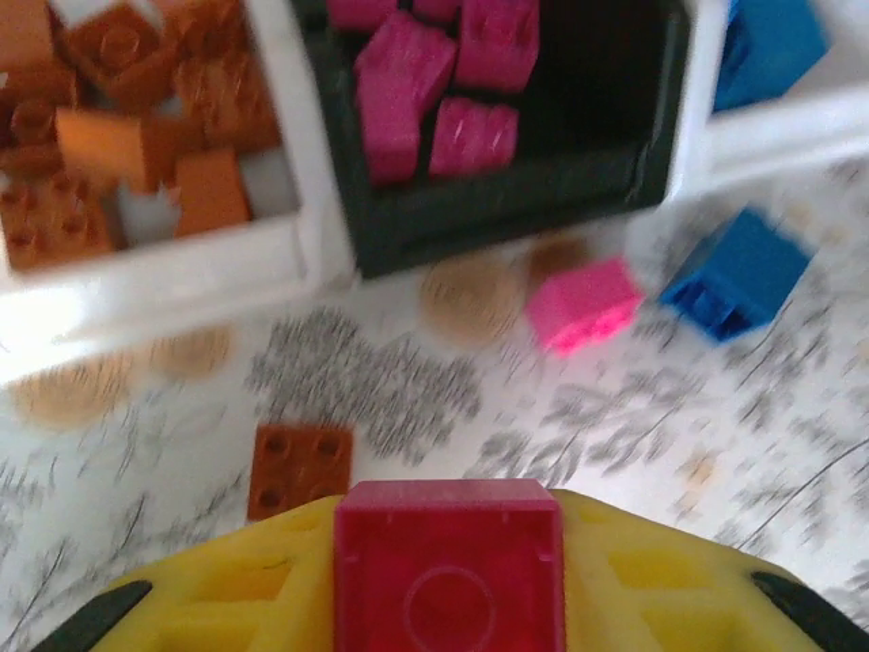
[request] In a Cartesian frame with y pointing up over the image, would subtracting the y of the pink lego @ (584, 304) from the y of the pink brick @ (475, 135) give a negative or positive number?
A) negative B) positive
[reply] B) positive
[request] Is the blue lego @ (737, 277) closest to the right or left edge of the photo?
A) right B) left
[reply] A) right
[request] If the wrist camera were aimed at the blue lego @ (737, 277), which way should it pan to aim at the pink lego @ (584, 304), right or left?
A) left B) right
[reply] A) left
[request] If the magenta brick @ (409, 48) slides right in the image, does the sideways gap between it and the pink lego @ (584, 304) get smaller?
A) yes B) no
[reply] A) yes
